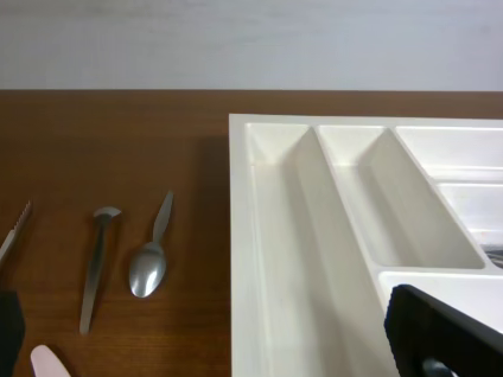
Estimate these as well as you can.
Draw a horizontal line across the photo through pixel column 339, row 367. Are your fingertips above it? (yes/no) yes
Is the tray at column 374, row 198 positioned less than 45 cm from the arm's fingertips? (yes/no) yes
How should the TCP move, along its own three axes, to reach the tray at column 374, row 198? 17.2 cm to the right, 12.7 cm down, 27.4 cm forward
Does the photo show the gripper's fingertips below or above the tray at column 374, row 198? below
